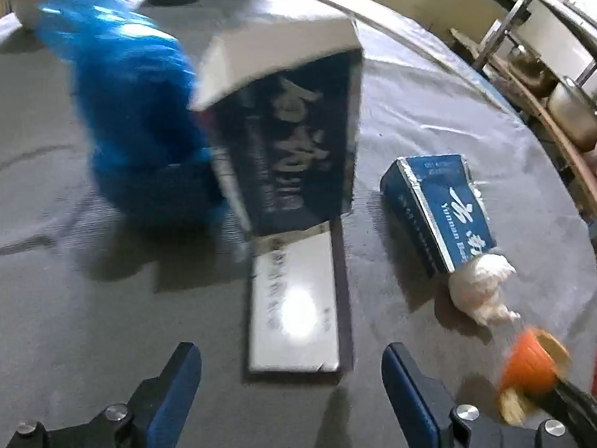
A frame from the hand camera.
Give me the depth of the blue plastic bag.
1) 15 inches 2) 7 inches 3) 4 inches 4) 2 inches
3)
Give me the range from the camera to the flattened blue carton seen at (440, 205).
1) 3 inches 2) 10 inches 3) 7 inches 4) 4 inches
3)
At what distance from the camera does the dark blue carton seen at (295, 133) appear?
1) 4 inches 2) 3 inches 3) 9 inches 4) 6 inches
1)
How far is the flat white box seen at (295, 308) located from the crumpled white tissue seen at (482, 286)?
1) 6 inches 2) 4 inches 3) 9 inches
2)
